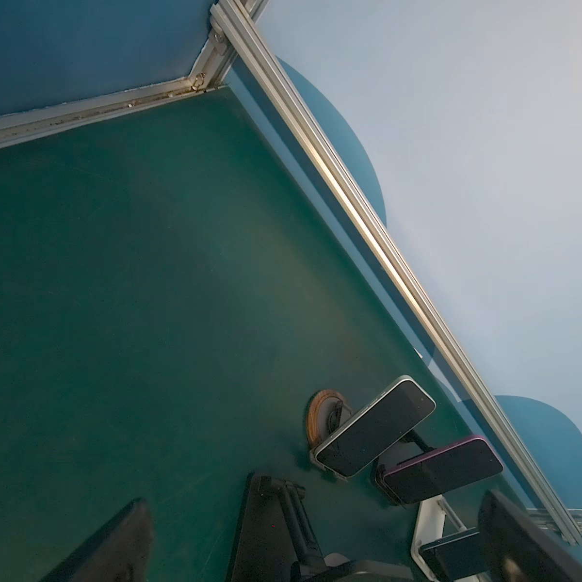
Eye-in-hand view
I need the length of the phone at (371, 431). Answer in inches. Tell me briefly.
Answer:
At full length, the phone at (371, 431) measures close to 5.7in.
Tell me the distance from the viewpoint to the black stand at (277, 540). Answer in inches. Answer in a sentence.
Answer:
Measured from the camera, the black stand at (277, 540) is 12.8in away.
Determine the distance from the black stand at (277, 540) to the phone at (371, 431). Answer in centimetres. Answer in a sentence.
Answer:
In the real scene, the black stand at (277, 540) and the phone at (371, 431) are separated by 14.0cm, point to point.
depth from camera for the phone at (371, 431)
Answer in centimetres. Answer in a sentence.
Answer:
The z-distance from the camera to the phone at (371, 431) is 37.2cm.
